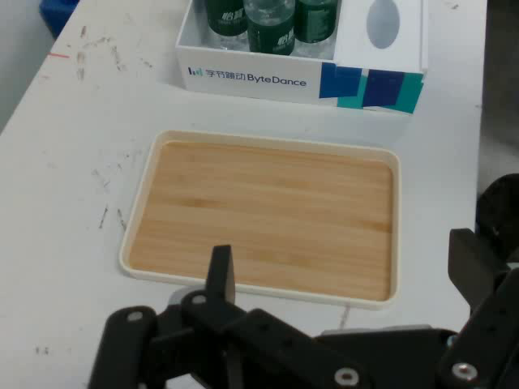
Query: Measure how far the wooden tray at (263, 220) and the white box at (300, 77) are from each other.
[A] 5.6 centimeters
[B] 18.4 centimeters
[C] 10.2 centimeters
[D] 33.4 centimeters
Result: B
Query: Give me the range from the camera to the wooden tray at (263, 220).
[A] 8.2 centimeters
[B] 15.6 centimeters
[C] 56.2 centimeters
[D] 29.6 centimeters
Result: C
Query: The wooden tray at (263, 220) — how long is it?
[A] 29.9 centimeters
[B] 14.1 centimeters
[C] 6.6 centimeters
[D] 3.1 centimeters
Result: A
